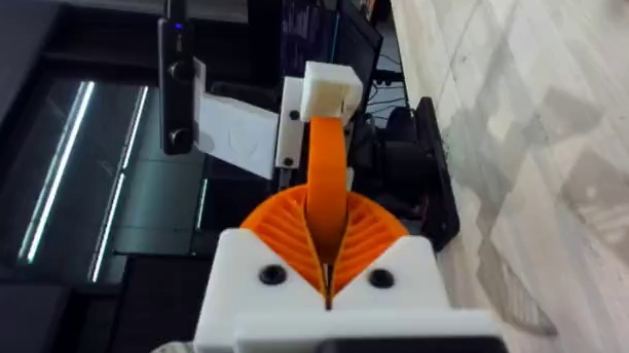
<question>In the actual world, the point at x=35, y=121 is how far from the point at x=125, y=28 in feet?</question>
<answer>Close to 3.4 feet.</answer>
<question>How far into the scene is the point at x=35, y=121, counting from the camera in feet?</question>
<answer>9.2 feet.</answer>
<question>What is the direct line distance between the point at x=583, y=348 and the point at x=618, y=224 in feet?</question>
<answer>~0.3 feet</answer>
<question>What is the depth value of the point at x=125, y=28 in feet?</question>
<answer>Around 10.2 feet.</answer>
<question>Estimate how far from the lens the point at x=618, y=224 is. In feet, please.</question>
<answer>Around 0.7 feet.</answer>
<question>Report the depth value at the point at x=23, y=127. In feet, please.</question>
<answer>About 9.0 feet.</answer>
